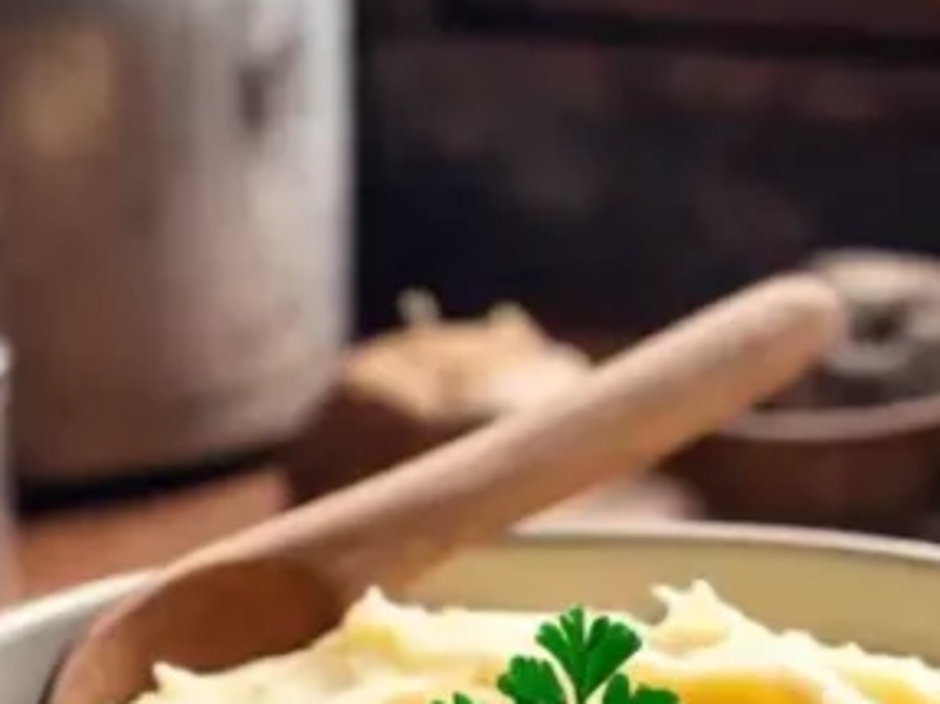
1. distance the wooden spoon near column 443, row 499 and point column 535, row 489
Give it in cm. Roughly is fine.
~2 cm
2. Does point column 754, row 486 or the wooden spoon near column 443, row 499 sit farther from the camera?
Point column 754, row 486
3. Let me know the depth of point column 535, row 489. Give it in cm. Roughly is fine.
~94 cm
